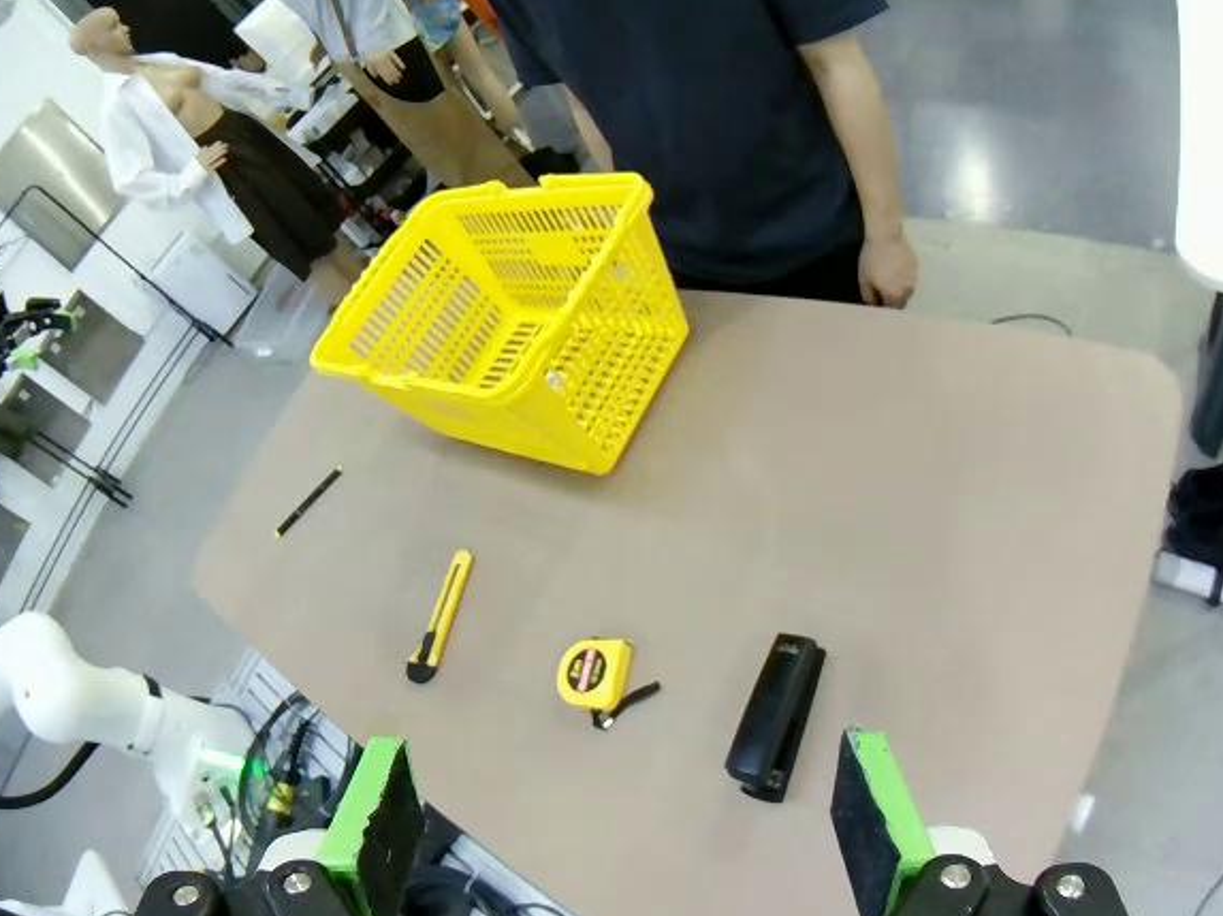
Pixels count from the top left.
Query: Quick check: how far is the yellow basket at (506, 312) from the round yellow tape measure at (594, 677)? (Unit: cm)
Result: 51.3 centimeters.
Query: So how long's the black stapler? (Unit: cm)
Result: 11.7 centimeters.
